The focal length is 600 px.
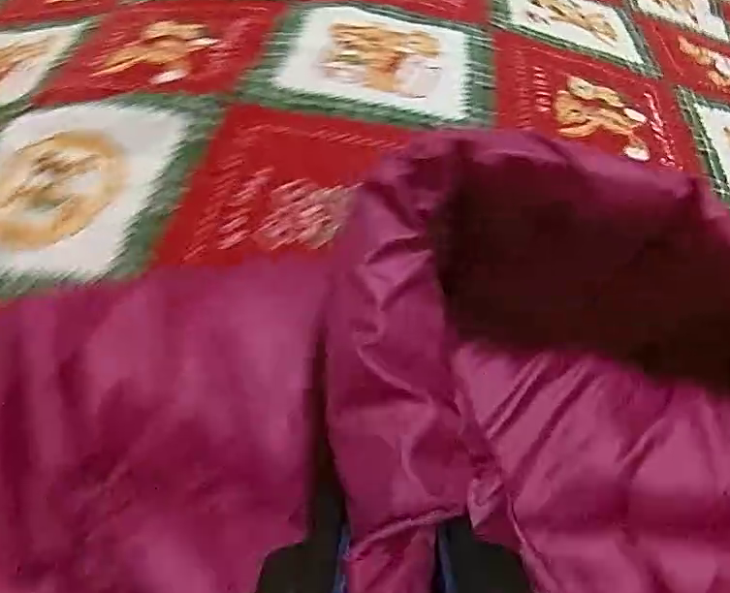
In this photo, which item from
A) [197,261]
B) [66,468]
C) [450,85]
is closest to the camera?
[66,468]

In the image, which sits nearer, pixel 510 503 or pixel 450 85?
pixel 510 503

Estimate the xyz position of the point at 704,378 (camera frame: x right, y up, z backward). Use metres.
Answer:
(0.085, -0.019, -0.134)

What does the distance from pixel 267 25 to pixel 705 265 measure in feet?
0.647

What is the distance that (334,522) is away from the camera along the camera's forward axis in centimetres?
10.4

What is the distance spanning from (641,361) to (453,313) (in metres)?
0.048

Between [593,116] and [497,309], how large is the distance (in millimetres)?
127

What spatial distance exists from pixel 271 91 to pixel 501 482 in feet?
0.519

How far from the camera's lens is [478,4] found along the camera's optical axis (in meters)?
0.269

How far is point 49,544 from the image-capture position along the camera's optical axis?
103mm

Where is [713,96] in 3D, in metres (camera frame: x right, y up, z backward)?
(0.170, 0.103, -0.253)

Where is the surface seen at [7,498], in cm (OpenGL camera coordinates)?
(-7.4, -3.9, -10.4)

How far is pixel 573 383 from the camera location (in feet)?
0.430

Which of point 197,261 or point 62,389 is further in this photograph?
point 197,261

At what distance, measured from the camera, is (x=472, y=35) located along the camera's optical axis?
0.248m

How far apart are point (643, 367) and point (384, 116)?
12.2 cm

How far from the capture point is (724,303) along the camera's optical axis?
13.1cm

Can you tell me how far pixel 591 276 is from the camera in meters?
0.134

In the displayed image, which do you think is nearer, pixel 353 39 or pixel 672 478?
pixel 672 478

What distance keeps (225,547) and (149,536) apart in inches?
0.60

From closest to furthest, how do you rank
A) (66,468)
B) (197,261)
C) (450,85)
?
(66,468) < (197,261) < (450,85)

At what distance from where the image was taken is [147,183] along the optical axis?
0.587 ft

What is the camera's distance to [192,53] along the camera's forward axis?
0.223 meters
